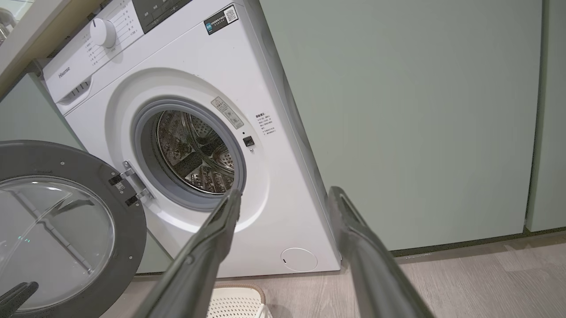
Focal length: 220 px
Operator: Let's figure out how wide the white dial is. Use cm. Round it. Number only.
Robot: 6
Operator: What's the range from the camera to the white dial (cm)? Round it. Number only.
Robot: 43
